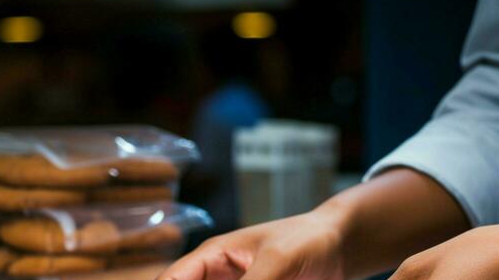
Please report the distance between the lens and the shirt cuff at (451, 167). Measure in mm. 1325 mm
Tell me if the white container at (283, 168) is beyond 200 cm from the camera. yep
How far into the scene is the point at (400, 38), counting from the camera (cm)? 204.3 cm
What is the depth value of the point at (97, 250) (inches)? 62.5 in
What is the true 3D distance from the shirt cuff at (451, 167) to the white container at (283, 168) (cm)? 110.5 cm
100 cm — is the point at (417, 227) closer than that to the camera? nope
